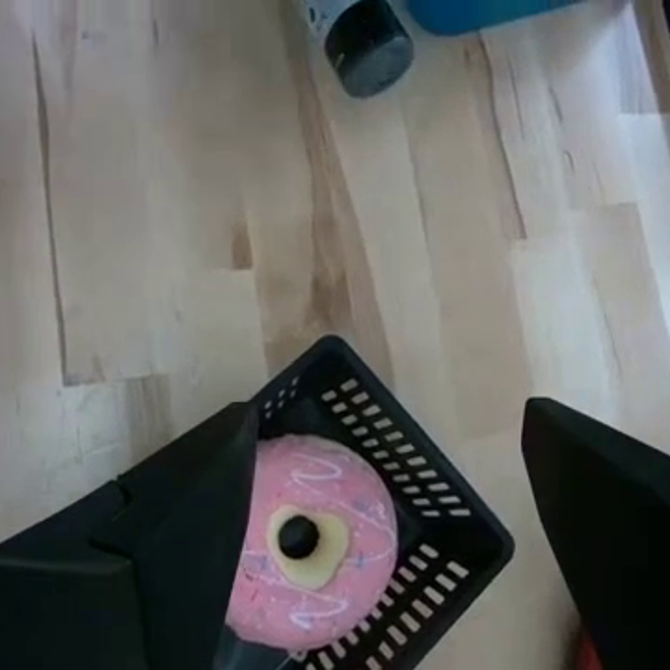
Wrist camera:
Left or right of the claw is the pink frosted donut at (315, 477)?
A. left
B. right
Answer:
A.
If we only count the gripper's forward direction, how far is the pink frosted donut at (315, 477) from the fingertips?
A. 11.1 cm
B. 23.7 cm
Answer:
A.
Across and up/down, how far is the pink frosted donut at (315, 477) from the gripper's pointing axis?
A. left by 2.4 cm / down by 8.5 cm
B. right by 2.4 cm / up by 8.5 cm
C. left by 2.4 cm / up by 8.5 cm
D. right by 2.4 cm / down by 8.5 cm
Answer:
A.
